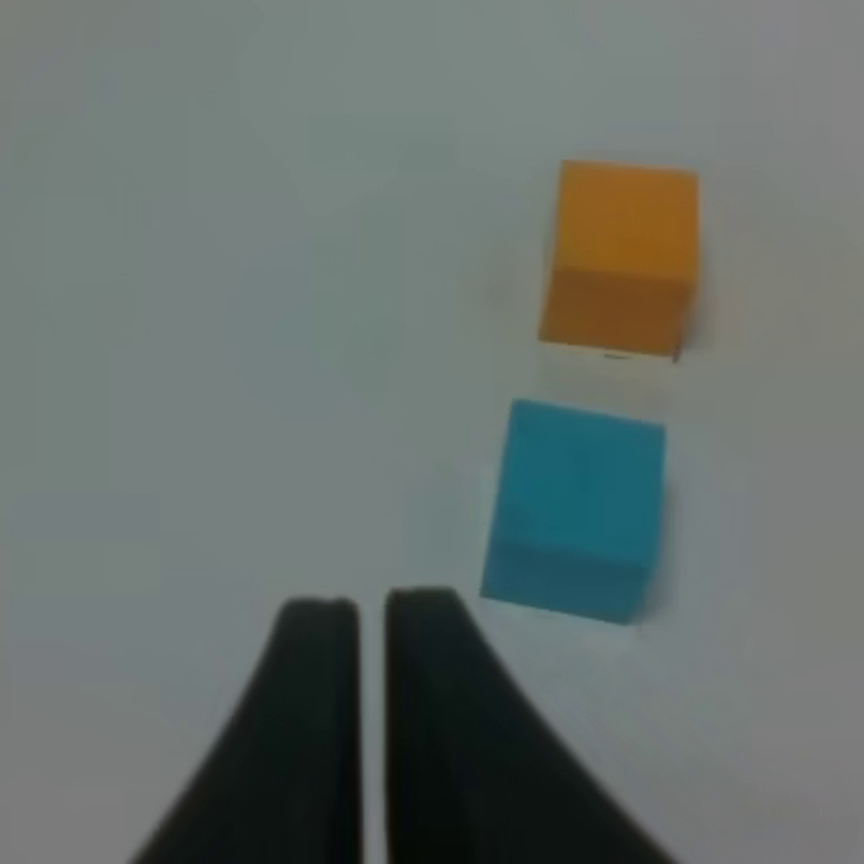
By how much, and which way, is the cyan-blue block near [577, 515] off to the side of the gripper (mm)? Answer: My estimate is 65 mm to the right.
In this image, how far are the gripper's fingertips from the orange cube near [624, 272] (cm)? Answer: The orange cube near [624, 272] is 28.9 cm away.
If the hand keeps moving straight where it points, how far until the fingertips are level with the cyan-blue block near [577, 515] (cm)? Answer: Looks like 20.6 cm.
